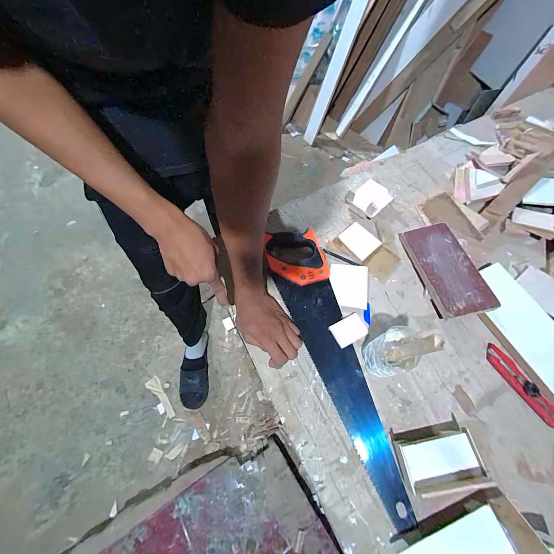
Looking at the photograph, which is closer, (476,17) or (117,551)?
(117,551)

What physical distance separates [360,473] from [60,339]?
1336mm

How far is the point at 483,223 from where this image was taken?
21.31 inches

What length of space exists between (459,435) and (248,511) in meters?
0.761

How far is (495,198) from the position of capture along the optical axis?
22.57 inches

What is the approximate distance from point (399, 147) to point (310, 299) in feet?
4.700

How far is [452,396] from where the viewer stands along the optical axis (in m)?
0.436

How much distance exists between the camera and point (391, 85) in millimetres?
1470

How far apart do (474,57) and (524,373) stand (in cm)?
166.7

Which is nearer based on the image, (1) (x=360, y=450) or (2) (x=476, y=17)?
(1) (x=360, y=450)

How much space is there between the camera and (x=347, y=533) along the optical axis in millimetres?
367

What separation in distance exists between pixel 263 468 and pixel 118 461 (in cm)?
54.1

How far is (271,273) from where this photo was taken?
1.759 feet

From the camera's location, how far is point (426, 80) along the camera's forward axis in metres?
1.348

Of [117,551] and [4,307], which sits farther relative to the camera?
[4,307]

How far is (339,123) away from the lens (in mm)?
1688

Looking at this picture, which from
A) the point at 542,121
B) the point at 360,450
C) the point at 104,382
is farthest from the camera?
the point at 104,382

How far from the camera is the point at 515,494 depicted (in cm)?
37.8

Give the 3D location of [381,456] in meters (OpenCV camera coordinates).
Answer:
(0.160, 0.274, 0.401)

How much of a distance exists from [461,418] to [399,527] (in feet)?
0.601

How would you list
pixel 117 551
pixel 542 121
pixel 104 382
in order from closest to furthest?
pixel 542 121
pixel 117 551
pixel 104 382

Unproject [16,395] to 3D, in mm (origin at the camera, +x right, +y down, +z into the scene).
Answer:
(-1063, 482, 1067)

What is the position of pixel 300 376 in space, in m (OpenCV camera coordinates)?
(0.042, 0.174, 0.458)
